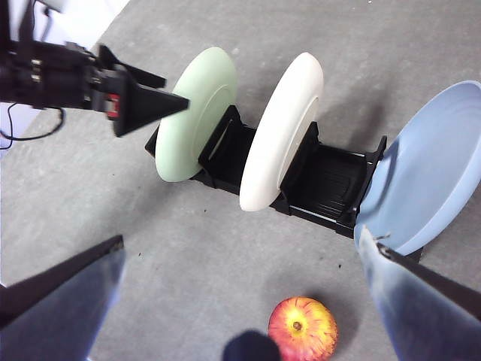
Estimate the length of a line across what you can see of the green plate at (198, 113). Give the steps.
Actual size ≈ 18.2 cm
Edge pixels: (162, 178), (225, 52)
Size in the image = √((225 - 162)² + (178 - 52)²) = 141 px
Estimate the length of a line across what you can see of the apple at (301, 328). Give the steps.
Actual size ≈ 7.0 cm
Edge pixels: (268, 328), (337, 328)
Size in the image = 337 - 268 = 69 px
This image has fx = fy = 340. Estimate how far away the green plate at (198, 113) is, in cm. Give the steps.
Depth = focal length × actual size / size in the image = 340 × 18.2 / 141 = 43.9 cm
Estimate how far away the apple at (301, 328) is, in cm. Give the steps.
Depth = focal length × actual size / size in the image = 340 × 7.0 / 69 = 34.5 cm
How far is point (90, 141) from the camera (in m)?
0.69
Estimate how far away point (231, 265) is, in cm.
46.7
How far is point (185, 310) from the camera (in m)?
0.46
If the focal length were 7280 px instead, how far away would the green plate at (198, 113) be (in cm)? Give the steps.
Depth = focal length × actual size / size in the image = 7280 × 18.2 / 141 = 939.7 cm
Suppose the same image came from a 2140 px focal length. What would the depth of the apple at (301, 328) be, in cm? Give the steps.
Depth = focal length × actual size / size in the image = 2140 × 7.0 / 69 = 217.1 cm
